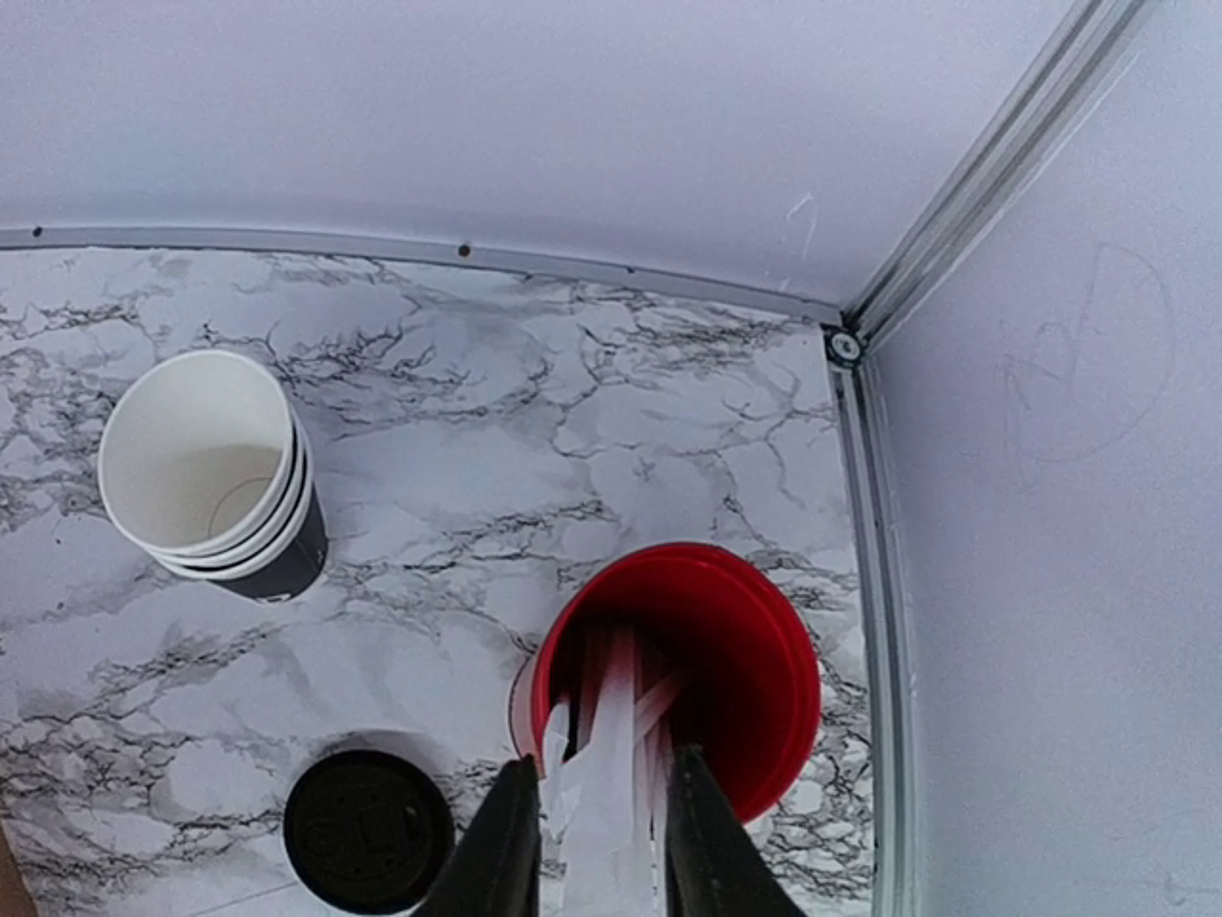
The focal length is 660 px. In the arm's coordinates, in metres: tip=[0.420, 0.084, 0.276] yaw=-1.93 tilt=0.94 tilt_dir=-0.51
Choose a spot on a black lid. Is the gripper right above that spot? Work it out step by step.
Black lid: pixel (367, 820)
Going straight down, the gripper lands at: (504, 771)
Error right in the picture ~ -0.071 m
Error up in the picture ~ -0.030 m
Picture right, in the arm's axes = (cos(yaw), sin(yaw)) = (cos(-1.93), sin(-1.93)) = (-0.352, -0.936)
Picture up, in the arm's axes = (-sin(yaw), cos(yaw)) = (0.936, -0.352)
Move = error right * picture right + error up * picture up = -0.071 * (-0.352, -0.936) + (-0.030) * (0.936, -0.352) = (-0.003, 0.077) m
Goal = tip + move = (0.420, 0.084) + (-0.003, 0.077) = (0.417, 0.161) m
Length of the move = sqrt((-0.003)**2 + 0.077**2) = 0.077 m
Lined up (within 0.02 m)? 0.077 >= 0.02, so no
